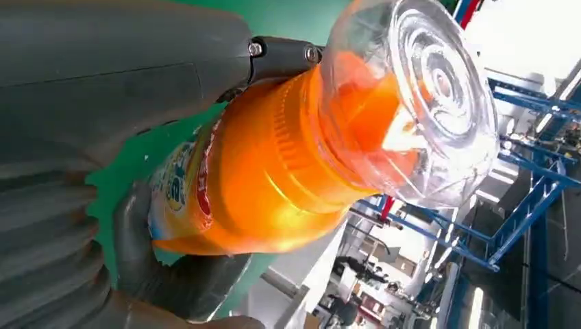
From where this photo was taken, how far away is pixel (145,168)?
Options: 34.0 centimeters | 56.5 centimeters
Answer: 34.0 centimeters
